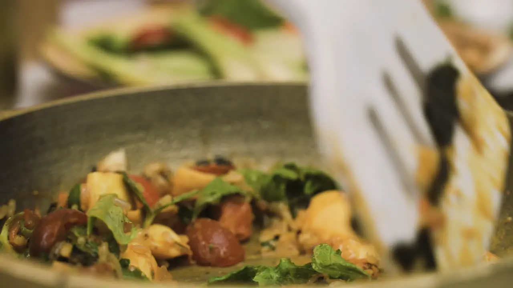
Tip to tip, the green leafy vegetable at (296, 271) measures about 65 millimetres.
Between the green leafy vegetable at (296, 271) and the tomato piece at (54, 229), the distance is 99 millimetres.
The green leafy vegetable at (296, 271) is at a depth of 341 millimetres.
The camera's distance to the tomato piece at (54, 229) comes out to 336 millimetres.
